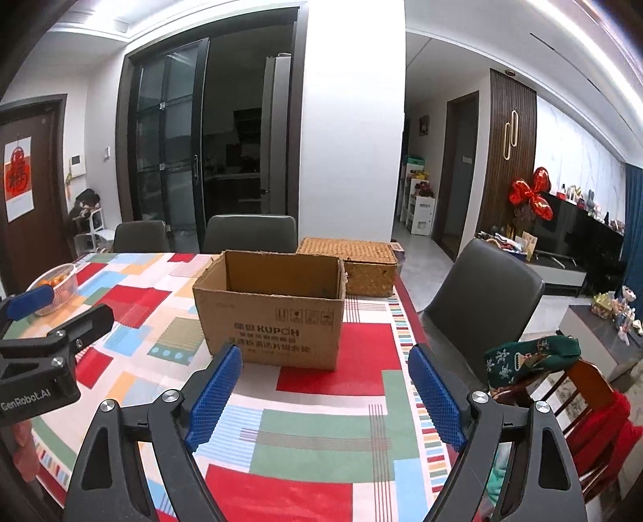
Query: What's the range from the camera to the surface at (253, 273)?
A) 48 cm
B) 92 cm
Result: A
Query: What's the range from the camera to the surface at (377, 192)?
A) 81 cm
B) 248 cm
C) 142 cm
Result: C
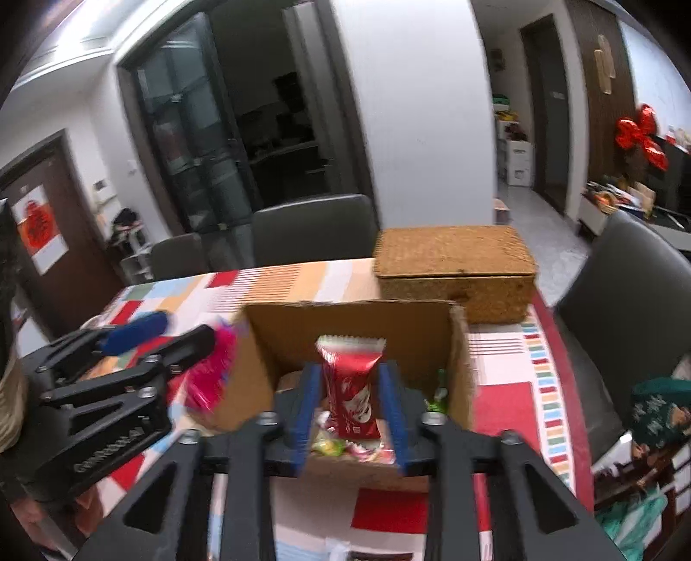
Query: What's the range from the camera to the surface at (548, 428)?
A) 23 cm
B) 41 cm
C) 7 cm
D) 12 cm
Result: A
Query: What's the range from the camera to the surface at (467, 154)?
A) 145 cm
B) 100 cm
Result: B
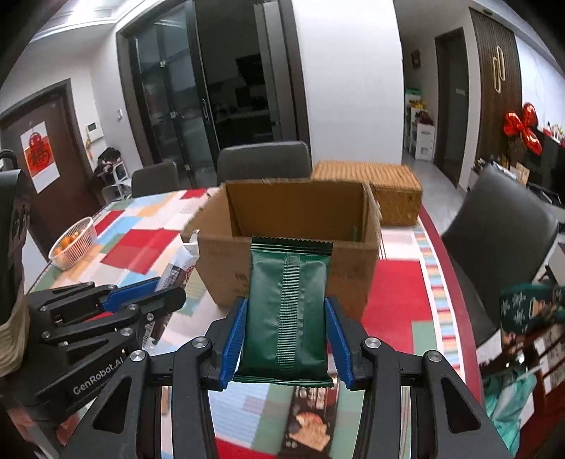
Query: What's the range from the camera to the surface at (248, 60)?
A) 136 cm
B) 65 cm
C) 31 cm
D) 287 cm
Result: A
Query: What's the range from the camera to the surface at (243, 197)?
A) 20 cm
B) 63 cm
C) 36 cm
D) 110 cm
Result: C
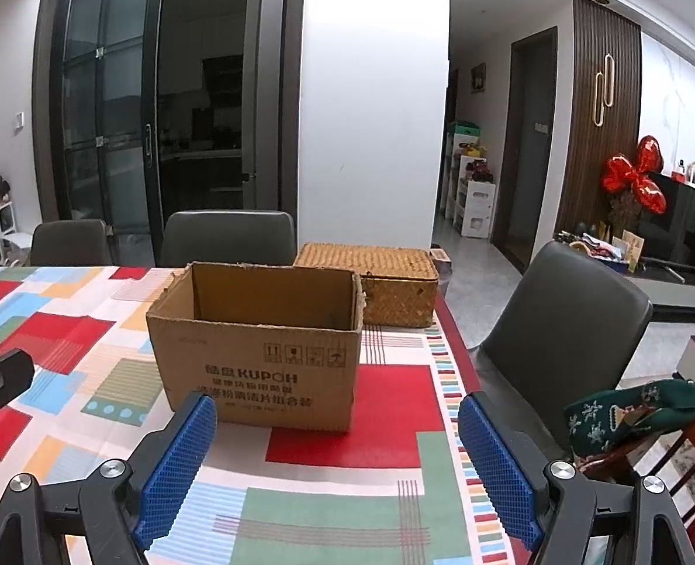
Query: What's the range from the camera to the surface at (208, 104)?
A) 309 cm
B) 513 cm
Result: A
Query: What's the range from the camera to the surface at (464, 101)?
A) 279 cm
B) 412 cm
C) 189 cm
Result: B
